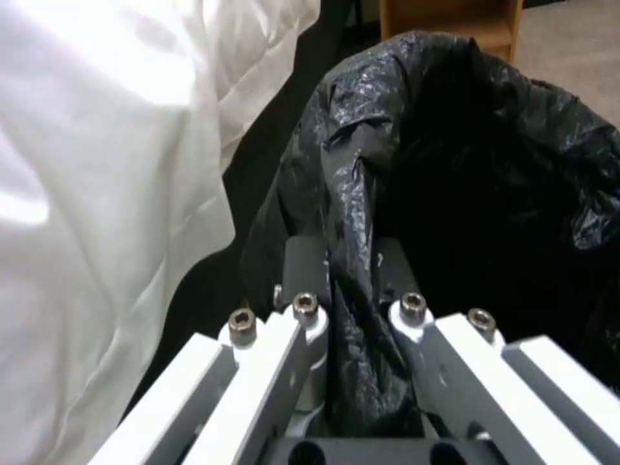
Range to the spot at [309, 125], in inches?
5.4

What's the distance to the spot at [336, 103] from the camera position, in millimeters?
122

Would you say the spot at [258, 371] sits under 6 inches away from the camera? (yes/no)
Yes

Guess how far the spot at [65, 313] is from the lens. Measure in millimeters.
142

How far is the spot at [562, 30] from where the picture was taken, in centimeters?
104.8

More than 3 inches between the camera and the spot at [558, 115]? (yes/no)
Yes

